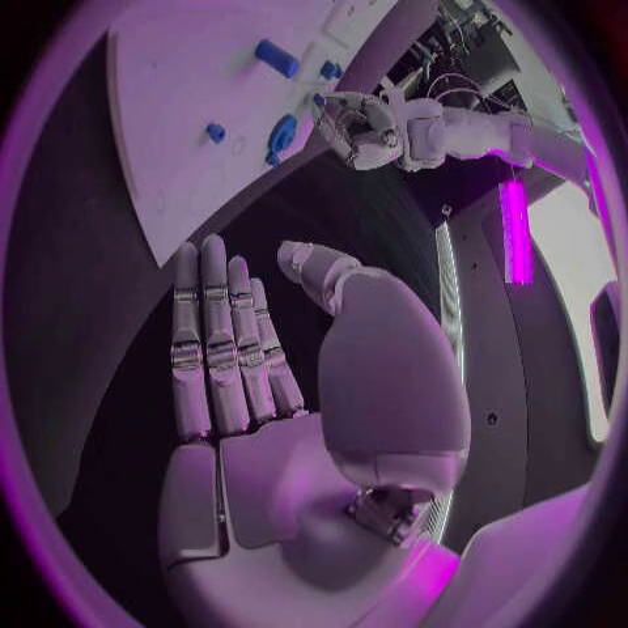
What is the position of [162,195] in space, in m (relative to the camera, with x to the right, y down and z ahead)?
(-0.137, -0.088, 0.118)

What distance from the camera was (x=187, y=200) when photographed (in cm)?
15.7

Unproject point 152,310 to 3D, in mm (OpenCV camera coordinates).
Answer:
(-253, -3, 220)

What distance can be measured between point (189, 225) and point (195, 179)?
0.060 m

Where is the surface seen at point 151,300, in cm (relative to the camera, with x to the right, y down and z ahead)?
(-24.1, -1.6, 20.6)

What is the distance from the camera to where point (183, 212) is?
16.3cm

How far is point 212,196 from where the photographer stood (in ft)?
0.652

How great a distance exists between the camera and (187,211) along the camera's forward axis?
0.169 metres

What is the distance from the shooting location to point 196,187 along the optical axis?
0.158 metres

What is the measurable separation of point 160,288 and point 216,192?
0.147 metres

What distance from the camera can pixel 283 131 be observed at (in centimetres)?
21.6

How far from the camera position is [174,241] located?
17.9 cm

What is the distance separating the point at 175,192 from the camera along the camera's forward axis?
0.434 feet

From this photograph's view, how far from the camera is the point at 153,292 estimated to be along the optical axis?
205 mm
